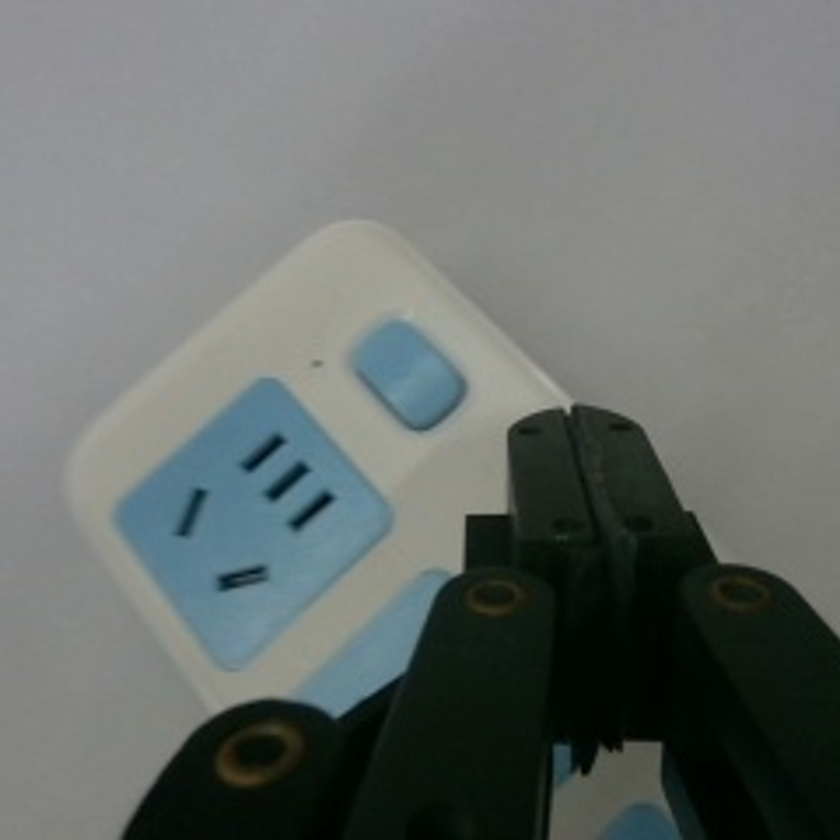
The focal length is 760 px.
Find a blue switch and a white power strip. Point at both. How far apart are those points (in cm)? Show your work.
Blue switch: pixel (411, 376), depth ≈ 12.0 cm
White power strip: pixel (281, 474), depth ≈ 11.9 cm
Gap in the image plane ≈ 2.5 cm
Depth gap = 12.0 − 11.9 = 0.1 cm
Straight-line distance = √(gap in the image plane² + depth gap²) = √(2.5² + 0.1²) = 2.5 cm
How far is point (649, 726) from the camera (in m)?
0.079
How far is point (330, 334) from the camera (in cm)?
12.5
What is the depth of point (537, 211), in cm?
16.1
